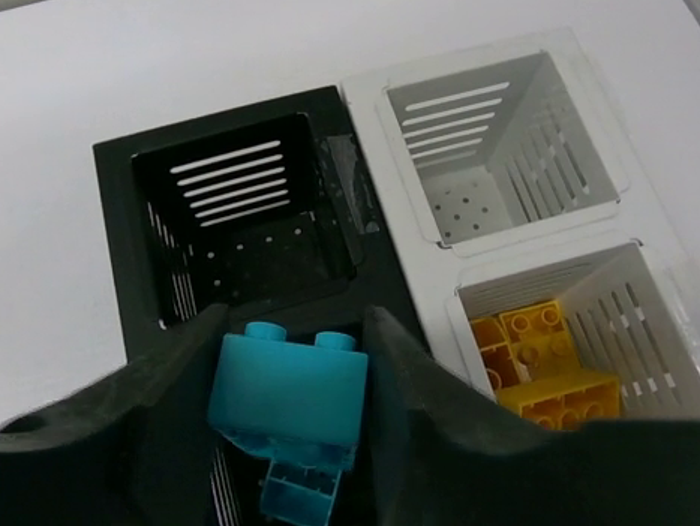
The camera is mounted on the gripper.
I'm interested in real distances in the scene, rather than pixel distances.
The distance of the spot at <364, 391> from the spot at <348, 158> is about 136 millimetres.
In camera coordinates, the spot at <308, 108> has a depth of 246 millimetres.
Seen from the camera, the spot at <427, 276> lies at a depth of 223 millimetres.
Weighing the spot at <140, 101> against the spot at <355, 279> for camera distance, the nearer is the spot at <355, 279>.
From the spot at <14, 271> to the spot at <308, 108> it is 230 millimetres.
